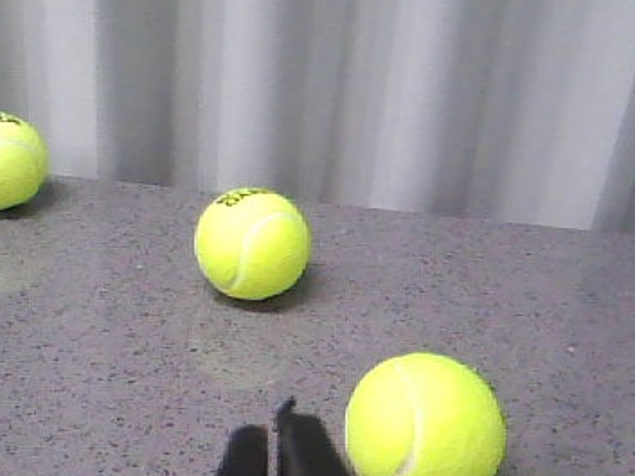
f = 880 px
Determine whether the spot at (x=520, y=61) is located at a distance greater than 1 m from the camera.
Answer: no
From the spot at (x=394, y=259), how far is the spot at (x=520, y=61), in m? Round it. Number only.
Answer: 0.19
What is the depth value of the spot at (x=47, y=121), in m? Round it. Number only.
Answer: 0.68
What's the range from the camera to the spot at (x=394, y=259), in m? Round it. Number only.
Answer: 0.59
How far from the camera would you say the spot at (x=245, y=97) is, in m? Round it. Number only.
Answer: 0.66
Report the depth difference of the spot at (x=71, y=176) with respect to the spot at (x=134, y=252). (Unit: m) Round it. Number only.
Answer: 0.12
The spot at (x=17, y=334) — depth, in m? Round it. Number only.
Answer: 0.47
What is the true 3D distance from the spot at (x=245, y=97) to the spot at (x=17, y=334), in m? Round it. Number only.
Answer: 0.27
